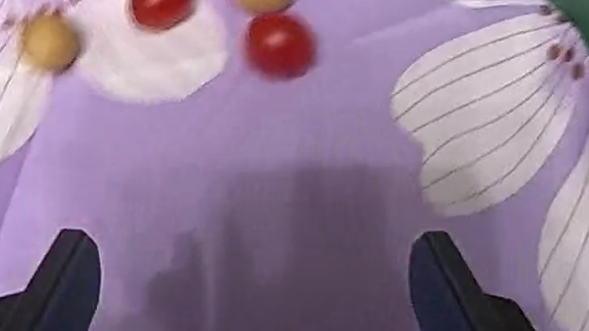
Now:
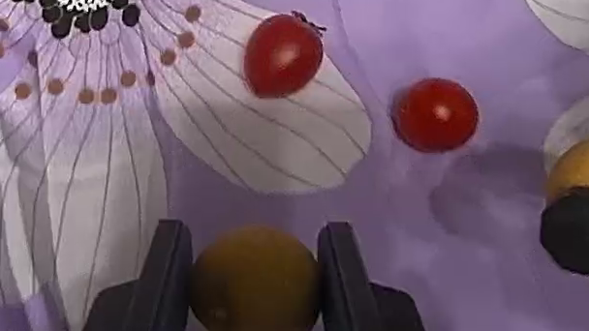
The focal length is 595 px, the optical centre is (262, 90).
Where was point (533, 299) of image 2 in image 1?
[346, 212]
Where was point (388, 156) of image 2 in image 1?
[235, 79]
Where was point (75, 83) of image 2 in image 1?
[3, 13]
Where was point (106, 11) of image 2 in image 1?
out of view
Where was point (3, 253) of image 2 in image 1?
out of view
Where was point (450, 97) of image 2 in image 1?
[290, 28]
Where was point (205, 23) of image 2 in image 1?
out of view
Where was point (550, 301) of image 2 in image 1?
[366, 217]
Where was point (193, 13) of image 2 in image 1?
out of view
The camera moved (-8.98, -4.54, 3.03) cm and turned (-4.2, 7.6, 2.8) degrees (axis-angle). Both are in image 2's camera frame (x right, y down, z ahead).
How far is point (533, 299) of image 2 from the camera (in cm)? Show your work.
In image 1: (346, 212)
Lens distortion: too large to triangulate
Estimated depth: about 18.2 cm
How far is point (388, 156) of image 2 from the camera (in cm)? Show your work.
In image 1: (235, 79)
Lens distortion: small
Corrected for the turn = (235, 79) rotated by (4.2, -7.6, -2.8) degrees = (153, 38)
Shift in x = 153 - 388 = -235 px
Pixels from centre = 153 - 262 = -109 px
Depth = (focal length * move right - pixels from centre * move ahead) / shift = (595 * (-8.98) - (-109) * 3.03) / (-235) = (-5343.1 - (-330.27)) / (-235) = -5012.83 / (-235) = 21.3 cm
